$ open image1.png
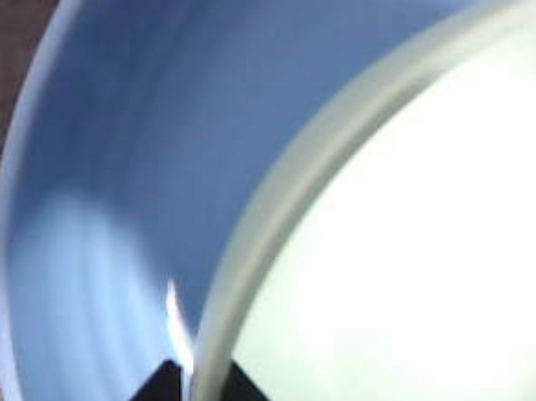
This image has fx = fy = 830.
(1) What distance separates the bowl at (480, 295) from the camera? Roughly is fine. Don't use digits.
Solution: Seventeen centimetres
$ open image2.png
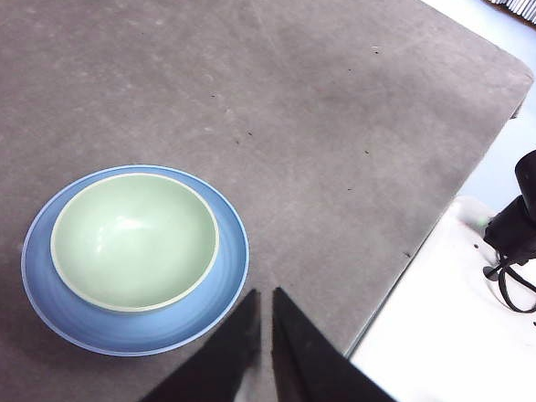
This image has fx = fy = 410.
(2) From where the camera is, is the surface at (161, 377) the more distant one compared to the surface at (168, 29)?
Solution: No
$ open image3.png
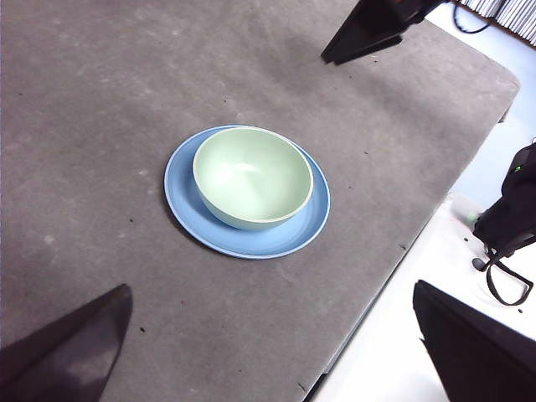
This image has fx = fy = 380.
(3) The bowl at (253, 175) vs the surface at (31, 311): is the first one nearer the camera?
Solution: No
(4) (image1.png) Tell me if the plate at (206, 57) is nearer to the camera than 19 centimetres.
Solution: Yes
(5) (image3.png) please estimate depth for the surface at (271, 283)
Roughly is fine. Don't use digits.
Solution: Forty-one centimetres
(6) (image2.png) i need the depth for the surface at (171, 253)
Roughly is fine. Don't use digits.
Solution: Thirty-nine centimetres
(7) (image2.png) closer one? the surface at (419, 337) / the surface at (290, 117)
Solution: The surface at (419, 337)
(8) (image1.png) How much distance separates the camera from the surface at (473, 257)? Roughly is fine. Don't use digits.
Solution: Seventeen centimetres
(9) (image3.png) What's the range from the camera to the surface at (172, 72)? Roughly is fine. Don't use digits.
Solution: Fifty-eight centimetres
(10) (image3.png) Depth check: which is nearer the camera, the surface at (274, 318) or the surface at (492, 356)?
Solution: The surface at (492, 356)
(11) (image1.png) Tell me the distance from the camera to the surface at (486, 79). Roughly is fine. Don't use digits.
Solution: Fifteen centimetres
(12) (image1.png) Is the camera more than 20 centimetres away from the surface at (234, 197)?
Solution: No
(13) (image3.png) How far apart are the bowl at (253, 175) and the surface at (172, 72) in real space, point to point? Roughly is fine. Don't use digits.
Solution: Twenty-three centimetres
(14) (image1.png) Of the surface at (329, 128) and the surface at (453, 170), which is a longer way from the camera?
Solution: The surface at (453, 170)
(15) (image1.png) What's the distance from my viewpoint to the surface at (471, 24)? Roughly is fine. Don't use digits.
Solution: Ten centimetres
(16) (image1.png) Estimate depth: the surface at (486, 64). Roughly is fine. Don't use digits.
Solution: Fifteen centimetres
